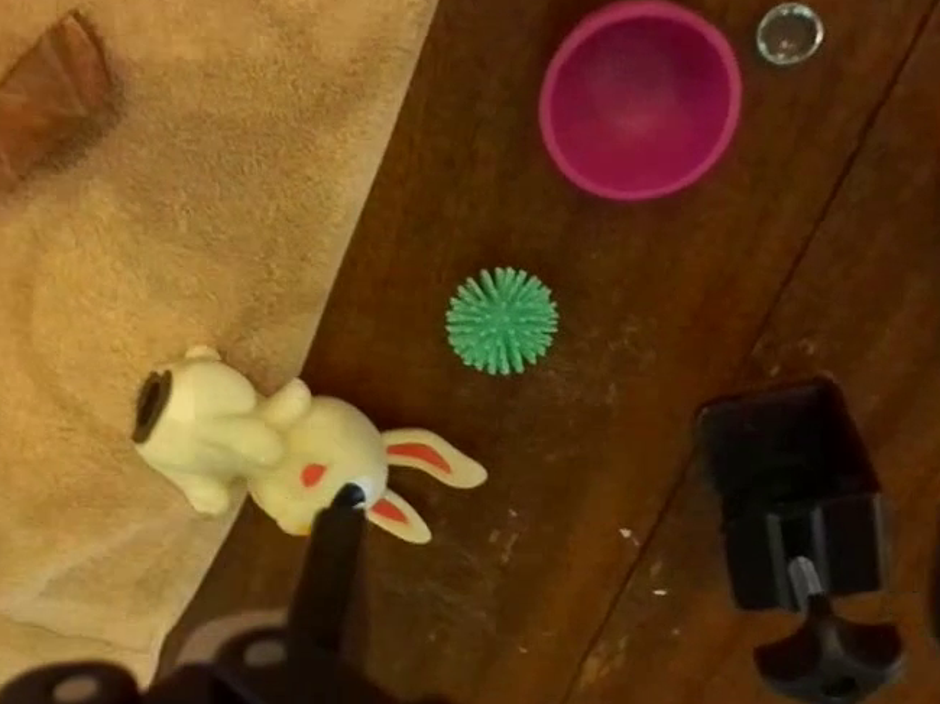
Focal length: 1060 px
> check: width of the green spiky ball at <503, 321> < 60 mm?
Yep
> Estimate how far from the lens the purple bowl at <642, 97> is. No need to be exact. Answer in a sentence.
The purple bowl at <642, 97> has a depth from the camera of 340 mm.
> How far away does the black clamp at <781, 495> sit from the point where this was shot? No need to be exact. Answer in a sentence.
From where the picture was taken, the black clamp at <781, 495> is about 379 mm away.
